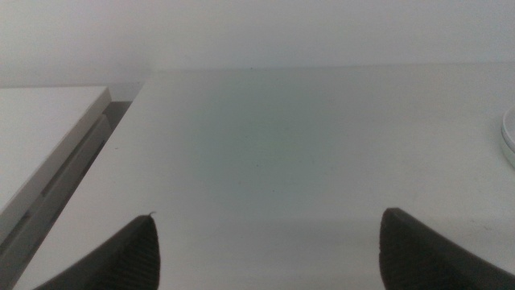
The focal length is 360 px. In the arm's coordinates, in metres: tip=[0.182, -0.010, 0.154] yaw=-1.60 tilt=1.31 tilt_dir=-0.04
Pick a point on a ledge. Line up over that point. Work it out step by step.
Ledge: pixel (48, 137)
Spot straight below the gripper: below the image
Error right in the image: about -0.266 m
Error up in the image: about 0.309 m
Image right, in the arm's axes = (cos(yaw), sin(yaw)) = (cos(-1.60), sin(-1.60)) = (-0.029, -1.000)
Image up, in the arm's axes = (-sin(yaw), cos(yaw)) = (1.000, -0.029)
Move = error right * image right + error up * image up = -0.266 * (-0.029, -1.000) + 0.309 * (1.000, -0.029) = (0.317, 0.257) m
Goal = tip + move = (0.182, -0.010) + (0.317, 0.257) = (0.499, 0.247) m
Length of the move = sqrt(0.317^2 + 0.257^2) = 0.408 m
Already lined up (within 0.02 m)? 0.408 >= 0.02, so no
